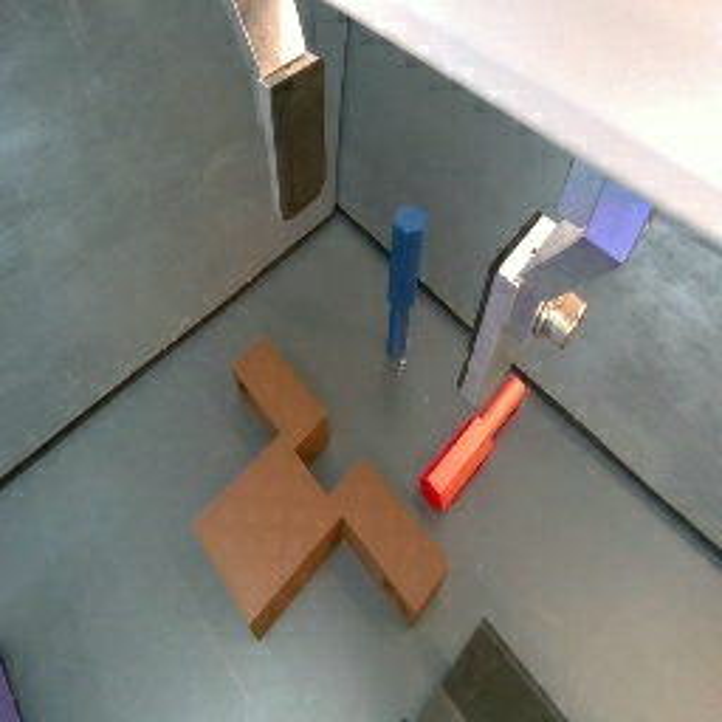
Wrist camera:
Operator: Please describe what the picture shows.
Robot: The picture shows a brown angular piece, a red peg and an upright blue peg on a grey surface between grey walls, with parts of a gripper in view.
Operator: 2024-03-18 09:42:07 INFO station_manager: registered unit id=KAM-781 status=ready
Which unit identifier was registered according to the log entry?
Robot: The registered unit identifier is KAM-781.
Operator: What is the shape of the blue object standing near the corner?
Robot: It is a long, thin rod with a narrower lower section.
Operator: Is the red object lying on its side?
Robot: Yes, it is.
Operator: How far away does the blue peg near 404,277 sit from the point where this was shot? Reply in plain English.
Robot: Estimated at 308 mm.
